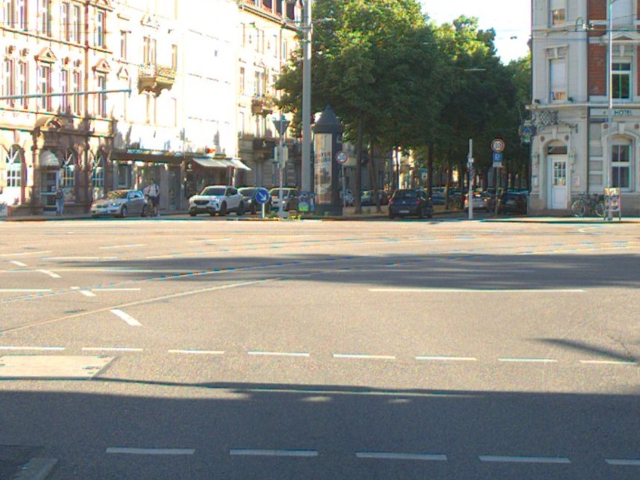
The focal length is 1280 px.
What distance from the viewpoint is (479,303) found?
15318mm

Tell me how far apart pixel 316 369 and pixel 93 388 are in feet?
6.25

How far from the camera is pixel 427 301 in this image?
50.3 feet

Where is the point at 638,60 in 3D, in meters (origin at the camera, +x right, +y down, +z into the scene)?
(14.38, -7.70, 57.65)

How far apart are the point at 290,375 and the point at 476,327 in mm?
3837

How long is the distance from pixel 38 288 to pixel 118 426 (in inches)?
357

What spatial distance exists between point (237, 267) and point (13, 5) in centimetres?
4840

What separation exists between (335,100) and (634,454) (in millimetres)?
64110

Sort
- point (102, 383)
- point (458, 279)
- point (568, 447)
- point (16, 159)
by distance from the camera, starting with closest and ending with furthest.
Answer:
point (568, 447) → point (102, 383) → point (458, 279) → point (16, 159)

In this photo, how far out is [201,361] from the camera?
33.4 ft

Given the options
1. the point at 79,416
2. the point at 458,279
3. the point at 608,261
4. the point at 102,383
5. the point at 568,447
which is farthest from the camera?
the point at 608,261

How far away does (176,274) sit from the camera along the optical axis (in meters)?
18.7

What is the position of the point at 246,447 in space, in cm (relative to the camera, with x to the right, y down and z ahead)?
(-42, 110, 726)

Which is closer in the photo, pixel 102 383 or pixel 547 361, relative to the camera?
pixel 102 383

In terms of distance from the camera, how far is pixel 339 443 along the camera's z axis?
7.45 meters

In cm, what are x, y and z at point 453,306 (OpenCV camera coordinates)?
(154, 73, 1484)

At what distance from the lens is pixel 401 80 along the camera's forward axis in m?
68.9

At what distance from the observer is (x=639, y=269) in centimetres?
2074

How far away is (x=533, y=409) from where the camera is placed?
335 inches

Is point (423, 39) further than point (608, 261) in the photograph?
Yes

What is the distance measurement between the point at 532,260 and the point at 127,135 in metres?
57.8

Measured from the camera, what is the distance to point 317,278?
18.3m

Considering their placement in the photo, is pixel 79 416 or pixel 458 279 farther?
pixel 458 279
